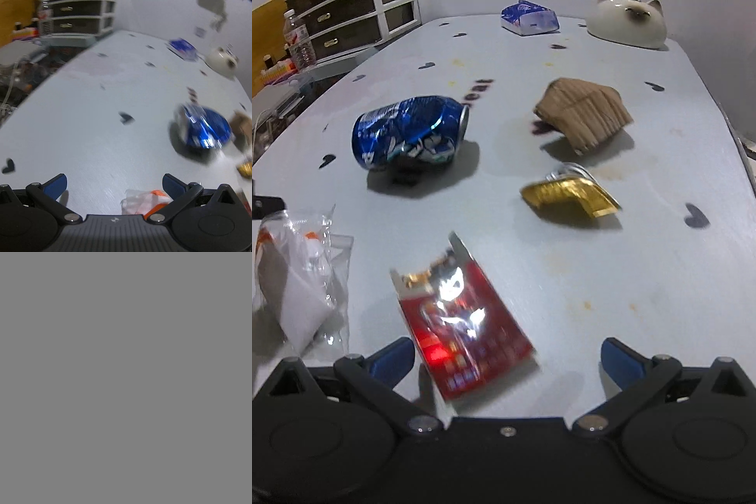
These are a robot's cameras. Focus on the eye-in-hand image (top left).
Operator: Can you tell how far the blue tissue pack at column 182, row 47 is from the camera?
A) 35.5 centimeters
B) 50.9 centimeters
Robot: B) 50.9 centimeters
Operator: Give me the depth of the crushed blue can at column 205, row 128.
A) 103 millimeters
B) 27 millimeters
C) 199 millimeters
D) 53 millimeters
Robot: C) 199 millimeters
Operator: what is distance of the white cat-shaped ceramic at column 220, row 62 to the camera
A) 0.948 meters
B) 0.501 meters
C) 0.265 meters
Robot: B) 0.501 meters
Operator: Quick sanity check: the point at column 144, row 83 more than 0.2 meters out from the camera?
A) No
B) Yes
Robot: B) Yes
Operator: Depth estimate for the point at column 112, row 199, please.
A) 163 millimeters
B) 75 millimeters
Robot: A) 163 millimeters
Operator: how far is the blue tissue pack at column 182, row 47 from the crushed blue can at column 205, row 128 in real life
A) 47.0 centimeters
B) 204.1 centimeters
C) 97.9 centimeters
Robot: A) 47.0 centimeters
